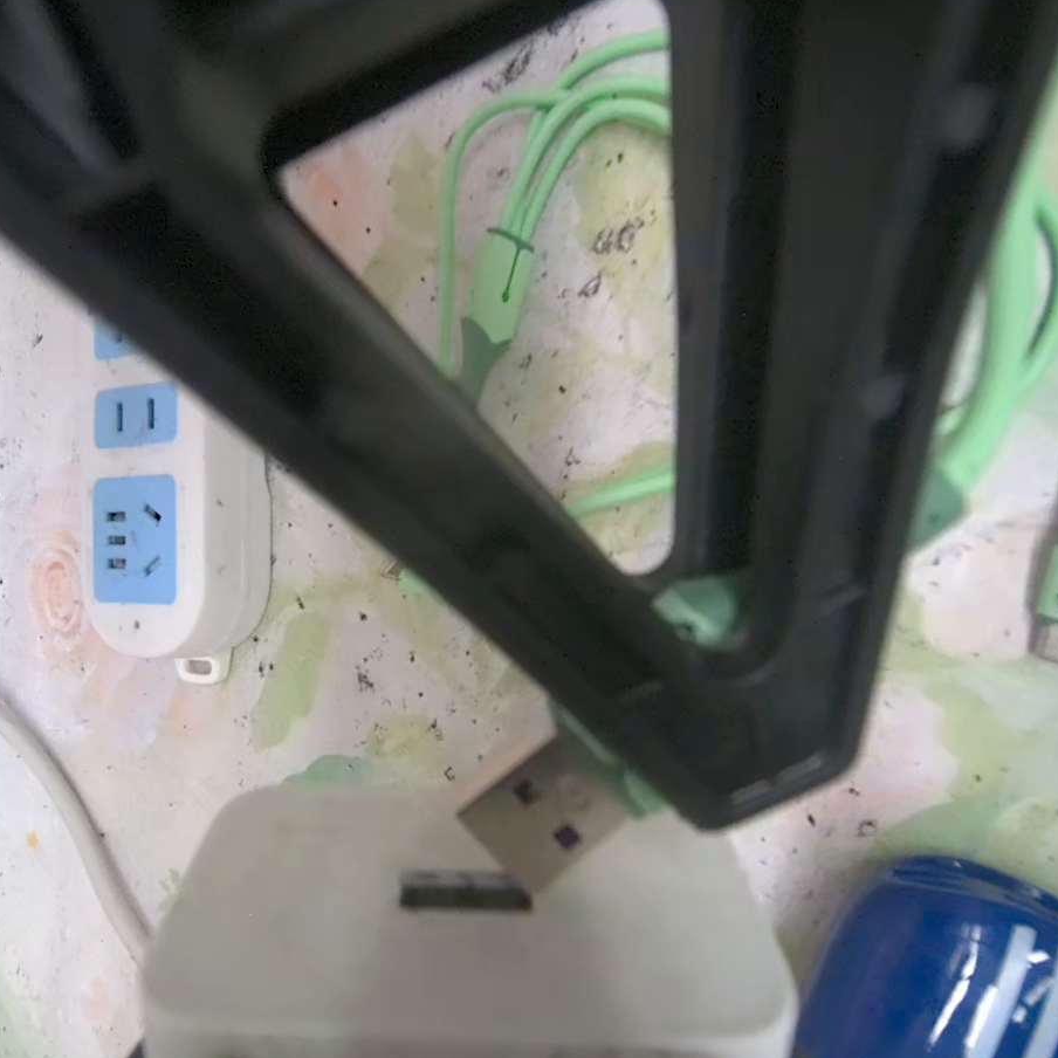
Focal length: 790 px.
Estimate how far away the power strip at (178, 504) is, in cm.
23.1
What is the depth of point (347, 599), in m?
0.227
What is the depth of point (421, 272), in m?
0.214
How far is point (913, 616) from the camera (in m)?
0.161
